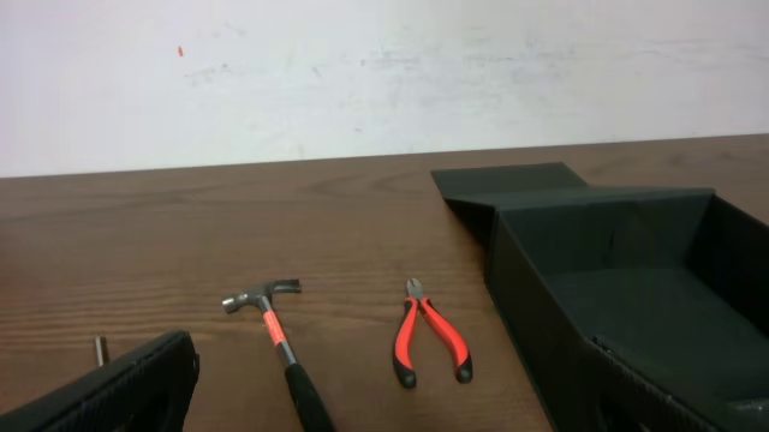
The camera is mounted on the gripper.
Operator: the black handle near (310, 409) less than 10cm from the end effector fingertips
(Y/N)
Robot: N
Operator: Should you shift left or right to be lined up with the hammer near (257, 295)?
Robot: Left, as far as I can tell.
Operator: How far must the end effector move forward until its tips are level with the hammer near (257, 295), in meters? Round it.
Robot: About 0.21m along the axis.
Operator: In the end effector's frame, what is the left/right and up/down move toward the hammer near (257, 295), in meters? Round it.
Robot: Move 0.11m to the left and 0.14m down.
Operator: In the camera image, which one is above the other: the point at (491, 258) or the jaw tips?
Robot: In the camera image, the point at (491, 258) is above the jaw tips.
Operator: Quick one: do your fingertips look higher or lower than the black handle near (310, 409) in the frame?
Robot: The fingertips are higher in the frame.
